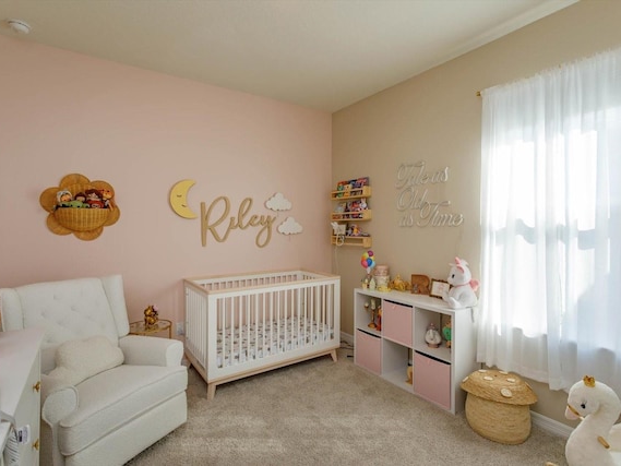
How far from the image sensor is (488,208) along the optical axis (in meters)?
2.29

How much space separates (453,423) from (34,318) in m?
2.70

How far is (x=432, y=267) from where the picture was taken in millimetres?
2770

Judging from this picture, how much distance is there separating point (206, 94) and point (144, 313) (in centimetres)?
204

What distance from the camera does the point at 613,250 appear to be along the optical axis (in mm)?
1730

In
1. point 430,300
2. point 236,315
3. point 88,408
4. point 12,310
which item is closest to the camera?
point 88,408

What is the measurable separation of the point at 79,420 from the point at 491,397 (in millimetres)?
2171

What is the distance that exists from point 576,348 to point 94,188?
343 cm

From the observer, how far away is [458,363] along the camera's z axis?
228cm

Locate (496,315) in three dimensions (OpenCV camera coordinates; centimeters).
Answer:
(127, 57, 226)

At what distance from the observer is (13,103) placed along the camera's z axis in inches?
93.3

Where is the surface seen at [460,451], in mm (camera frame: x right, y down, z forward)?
(845, 1232, 1869)

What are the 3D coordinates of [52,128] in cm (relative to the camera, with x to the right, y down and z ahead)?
(-190, -78, 250)

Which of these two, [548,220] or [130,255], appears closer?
[548,220]

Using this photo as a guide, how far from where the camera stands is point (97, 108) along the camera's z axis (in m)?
2.65

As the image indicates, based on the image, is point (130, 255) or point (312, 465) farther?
point (130, 255)

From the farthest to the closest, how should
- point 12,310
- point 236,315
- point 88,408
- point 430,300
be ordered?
1. point 236,315
2. point 430,300
3. point 12,310
4. point 88,408

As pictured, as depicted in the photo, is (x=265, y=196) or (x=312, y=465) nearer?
(x=312, y=465)

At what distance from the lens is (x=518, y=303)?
2.13m

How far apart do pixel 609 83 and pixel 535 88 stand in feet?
1.22

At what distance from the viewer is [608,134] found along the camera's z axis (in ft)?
5.76

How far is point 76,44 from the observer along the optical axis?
8.02 ft

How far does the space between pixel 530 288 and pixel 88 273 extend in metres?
3.19
